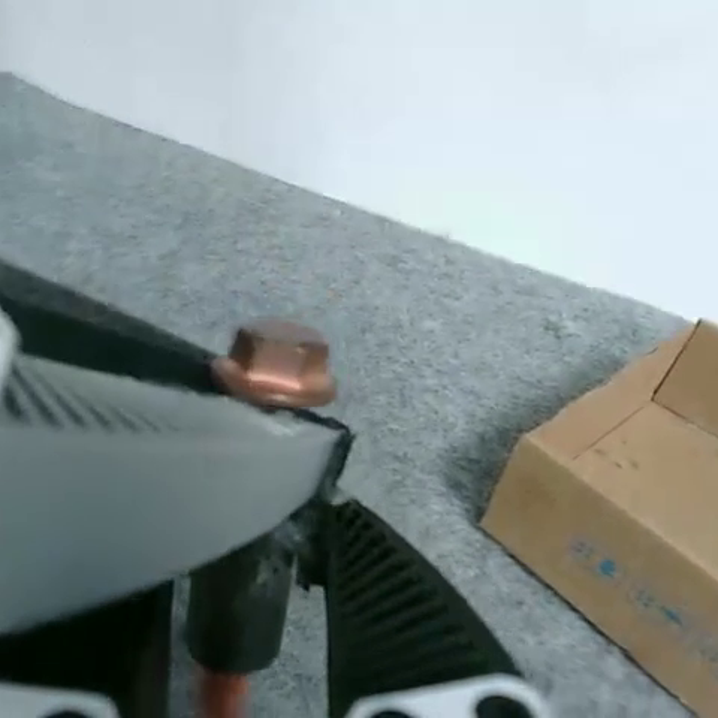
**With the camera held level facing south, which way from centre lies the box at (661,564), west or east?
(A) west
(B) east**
(A) west

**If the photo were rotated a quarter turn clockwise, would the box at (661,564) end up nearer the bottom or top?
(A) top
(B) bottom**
(B) bottom

